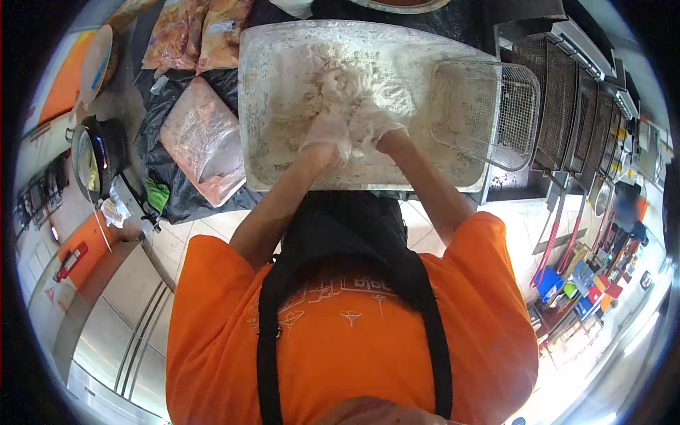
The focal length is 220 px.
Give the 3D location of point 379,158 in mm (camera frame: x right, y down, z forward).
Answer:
(84, -145, 558)

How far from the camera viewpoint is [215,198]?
545 millimetres

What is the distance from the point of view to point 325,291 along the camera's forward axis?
22.4 cm

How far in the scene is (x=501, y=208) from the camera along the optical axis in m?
1.810

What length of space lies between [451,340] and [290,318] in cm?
16.0

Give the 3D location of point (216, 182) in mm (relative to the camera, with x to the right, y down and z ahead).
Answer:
(-369, -86, 529)

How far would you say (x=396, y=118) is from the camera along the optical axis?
0.485 metres

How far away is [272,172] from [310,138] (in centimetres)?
12.0

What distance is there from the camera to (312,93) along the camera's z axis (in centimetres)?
43.0

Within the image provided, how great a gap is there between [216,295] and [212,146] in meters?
0.414

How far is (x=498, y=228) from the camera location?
27.8 centimetres

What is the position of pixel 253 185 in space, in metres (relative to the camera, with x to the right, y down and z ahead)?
(-0.187, -0.056, 0.403)

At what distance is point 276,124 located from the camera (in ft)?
1.534

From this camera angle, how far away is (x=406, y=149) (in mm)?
361

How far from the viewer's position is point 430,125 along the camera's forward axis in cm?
49.4
